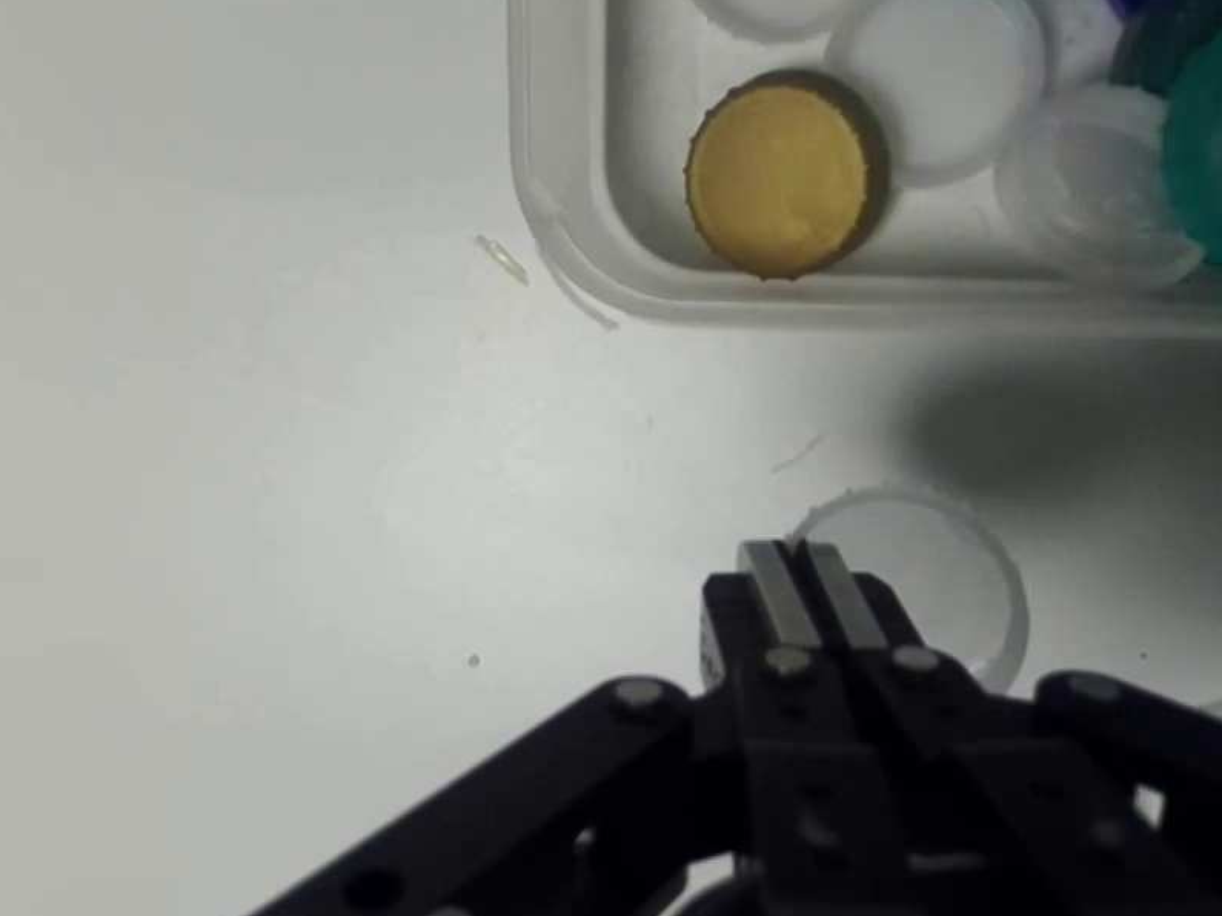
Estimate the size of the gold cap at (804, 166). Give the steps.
True size ≈ 3.9 cm
Edges: (694, 222), (881, 128)
Apparent size = √((881 - 694)² + (222 - 128)²) = 209 px
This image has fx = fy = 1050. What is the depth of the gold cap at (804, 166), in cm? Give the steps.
Depth = focal length × true size / apparent size = 1050 × 3.9 / 209 = 19.6 cm
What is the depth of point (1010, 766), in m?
0.100
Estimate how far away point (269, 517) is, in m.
0.266
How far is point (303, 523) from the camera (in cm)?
26.4
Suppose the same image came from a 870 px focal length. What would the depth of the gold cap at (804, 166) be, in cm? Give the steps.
Depth = focal length × true size / apparent size = 870 × 3.9 / 209 = 16.2 cm
